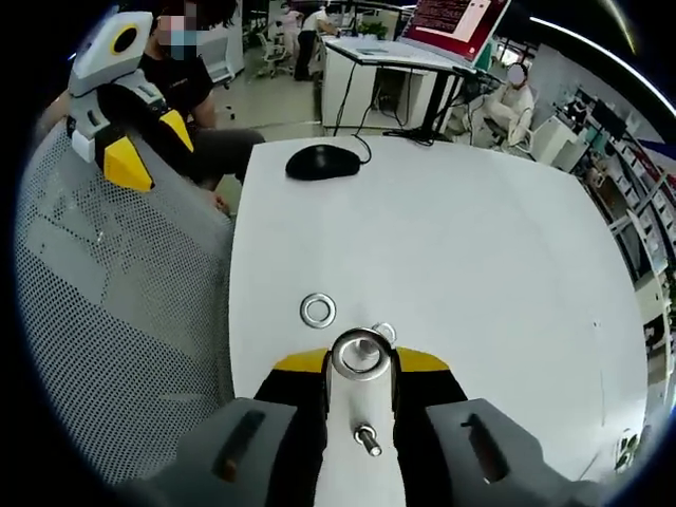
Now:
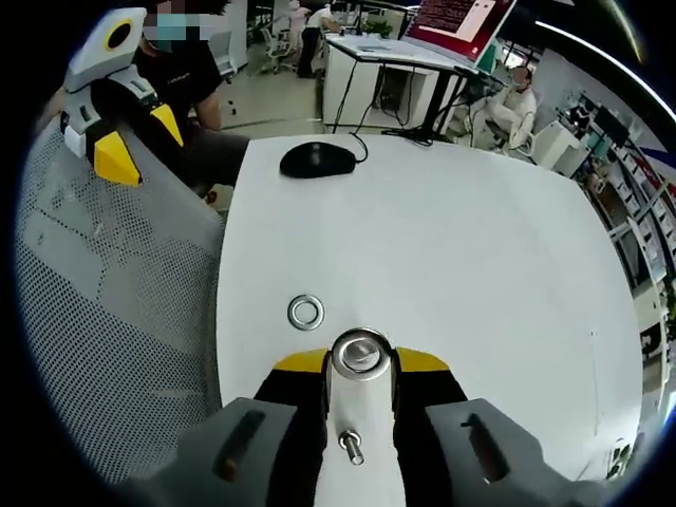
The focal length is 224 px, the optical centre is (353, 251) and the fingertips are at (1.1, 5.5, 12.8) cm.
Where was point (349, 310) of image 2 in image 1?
[359, 308]
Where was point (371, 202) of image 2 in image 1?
[376, 202]
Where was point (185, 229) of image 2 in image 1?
[193, 233]
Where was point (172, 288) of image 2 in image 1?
[181, 293]
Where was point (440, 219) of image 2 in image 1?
[444, 216]
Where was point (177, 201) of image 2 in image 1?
[187, 205]
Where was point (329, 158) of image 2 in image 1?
[333, 161]
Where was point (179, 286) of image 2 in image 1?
[187, 291]
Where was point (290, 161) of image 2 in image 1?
[296, 163]
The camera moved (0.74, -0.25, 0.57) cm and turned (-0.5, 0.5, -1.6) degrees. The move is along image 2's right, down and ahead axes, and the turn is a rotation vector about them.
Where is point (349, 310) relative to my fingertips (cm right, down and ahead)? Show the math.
Same point in image 1: (359, 308)
Lens distortion: small
With the camera's turn undone = (359, 308) rotated by (0.5, -0.5, 1.6) degrees = (355, 306)
Shift in x = 355 - 349 = 6 px, too small to triangulate
Depth ~ 21.7 cm
Right of the camera = (x - centre x) * depth / focal length = (349 - 353) * 21.7 / 224 = -0.4 cm
Down from the camera = (y - centre y) * depth / focal length = (310 - 251) * 21.7 / 224 = 5.7 cm
From the fingertips = (right, down, depth) - fingertips = (-0.4, 5.7, 21.7) - (1.1, 5.5, 12.8) = (-1.5, 0.2, 8.9) cm
Between the fingers? no
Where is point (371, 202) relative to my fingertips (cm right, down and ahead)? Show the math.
Same point in image 1: (376, 202)
Lens distortion: small
With the camera's turn undone = (376, 202) rotated by (0.5, -0.5, 1.6) degrees = (375, 201)
Shift in x = 375 - 371 = 4 px, too small to triangulate
Depth ~ 29.6 cm
Right of the camera = (x - centre x) * depth / focal length = (371 - 353) * 29.6 / 224 = 2.4 cm
Down from the camera = (y - centre y) * depth / focal length = (202 - 251) * 29.6 / 224 = -6.5 cm
From the fingertips = (right, down, depth) - fingertips = (2.4, -6.5, 29.6) - (1.1, 5.5, 12.8) = (1.3, -12.0, 16.8) cm
Between the fingers? no
